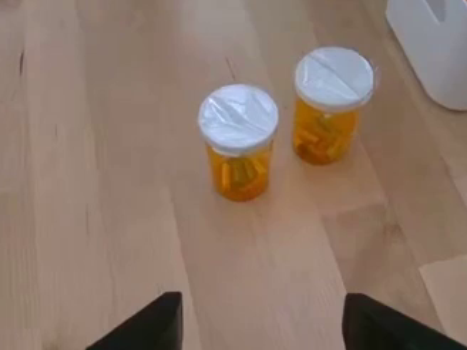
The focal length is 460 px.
### If I tell a helper to swap the white cap at pixel (239,113) with the small bottle at pixel (333,73), in which direction would they carry the white cap at pixel (239,113) across the image, left or right?
right

### Which way would a fan aimed from the small bottle at pixel (333,73) at the white cap at pixel (239,113) push the air, left or right as seen by the camera?
left

